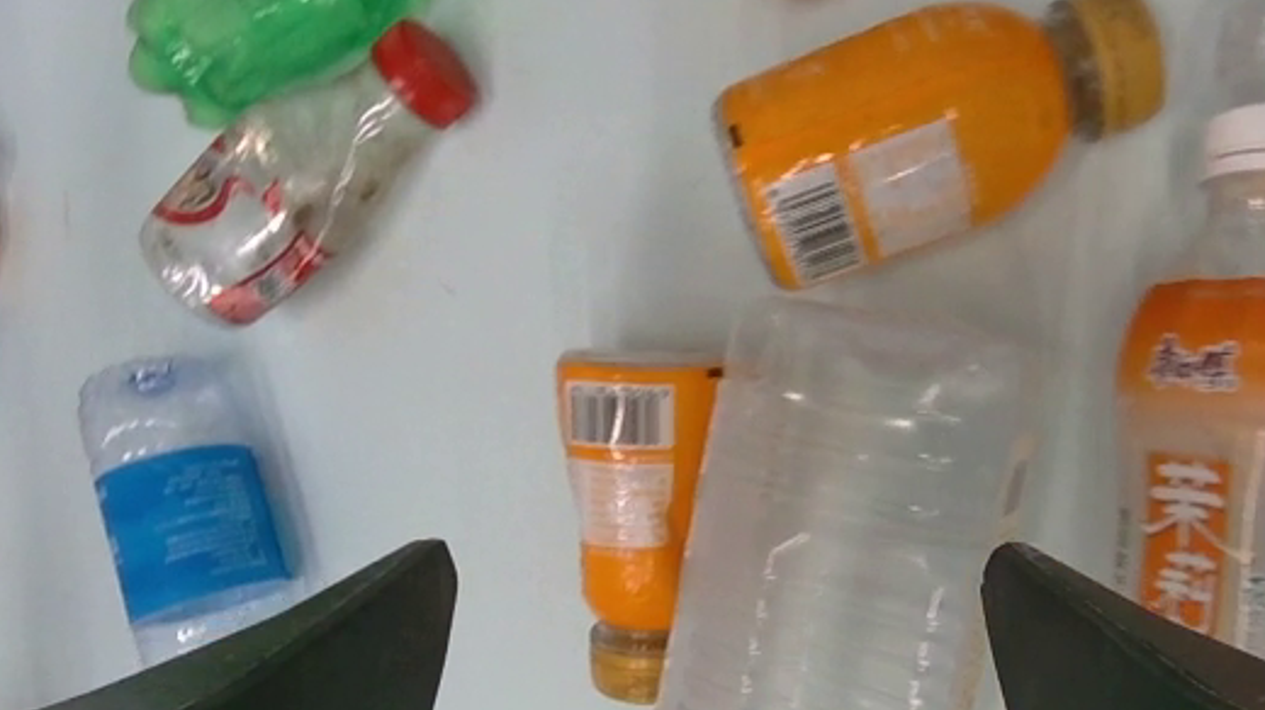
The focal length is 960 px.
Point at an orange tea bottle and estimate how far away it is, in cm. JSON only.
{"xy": [1261, 358], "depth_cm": 21.2}
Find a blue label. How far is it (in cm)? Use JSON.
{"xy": [190, 523], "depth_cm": 39.2}
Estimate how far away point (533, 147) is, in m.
0.37
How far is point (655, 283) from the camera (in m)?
0.35
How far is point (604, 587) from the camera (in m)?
0.31
